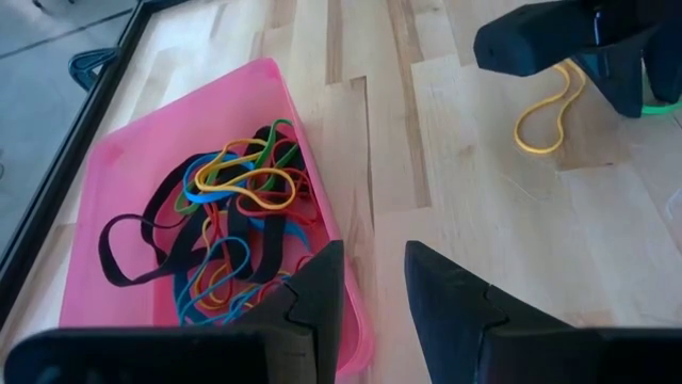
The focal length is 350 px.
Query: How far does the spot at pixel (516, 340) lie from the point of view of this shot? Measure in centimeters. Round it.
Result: about 5 cm
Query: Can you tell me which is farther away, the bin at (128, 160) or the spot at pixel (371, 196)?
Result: the bin at (128, 160)
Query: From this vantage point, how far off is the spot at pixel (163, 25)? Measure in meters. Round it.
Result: about 0.54 m
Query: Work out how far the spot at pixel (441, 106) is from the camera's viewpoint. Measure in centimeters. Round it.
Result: about 30 cm
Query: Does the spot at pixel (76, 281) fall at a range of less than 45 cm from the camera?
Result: yes
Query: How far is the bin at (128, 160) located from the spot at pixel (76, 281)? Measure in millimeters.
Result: about 131 mm
